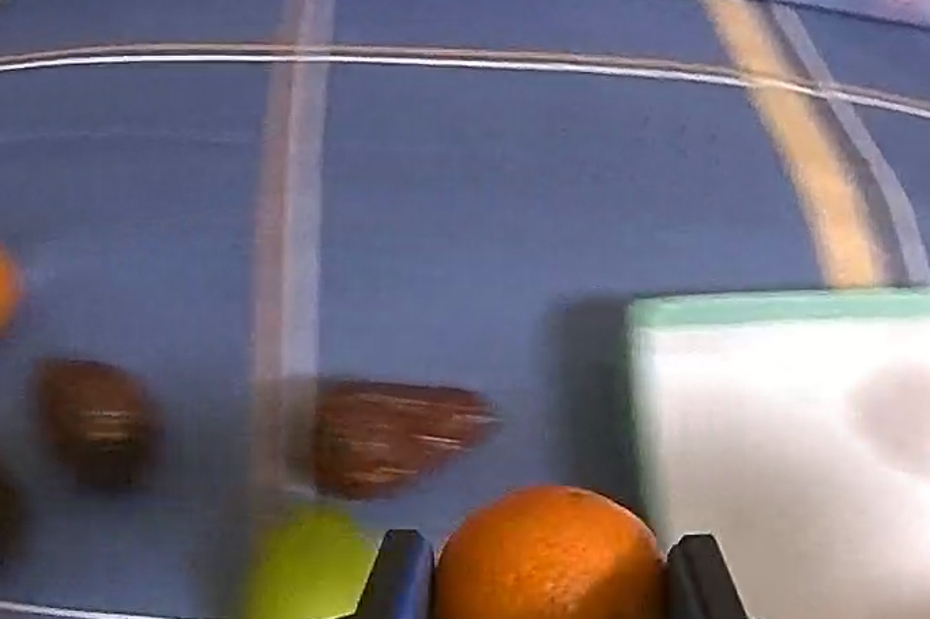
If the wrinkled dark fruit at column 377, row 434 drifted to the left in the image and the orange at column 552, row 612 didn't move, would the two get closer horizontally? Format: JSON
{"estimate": "no"}
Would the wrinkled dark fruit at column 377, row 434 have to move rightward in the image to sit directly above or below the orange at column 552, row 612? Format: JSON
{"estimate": "yes"}
